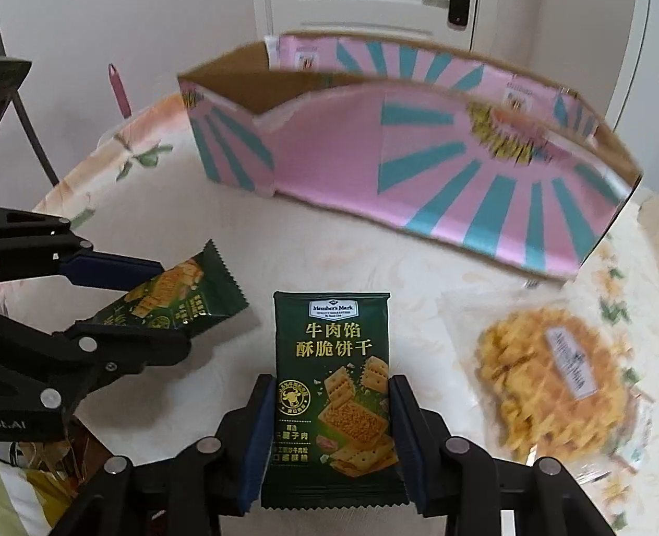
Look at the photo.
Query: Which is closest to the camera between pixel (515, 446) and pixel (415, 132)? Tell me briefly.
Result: The closer one is pixel (515, 446).
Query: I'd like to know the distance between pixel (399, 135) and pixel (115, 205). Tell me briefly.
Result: The distance is about 10.5 in.
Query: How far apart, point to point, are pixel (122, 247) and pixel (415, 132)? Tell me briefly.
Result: I'd say 8.9 in.
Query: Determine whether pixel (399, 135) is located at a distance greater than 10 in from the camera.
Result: no
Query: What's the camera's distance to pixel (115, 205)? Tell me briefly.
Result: The camera is 10.3 in from pixel (115, 205).
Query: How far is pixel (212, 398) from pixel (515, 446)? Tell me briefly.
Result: approx 5.8 in
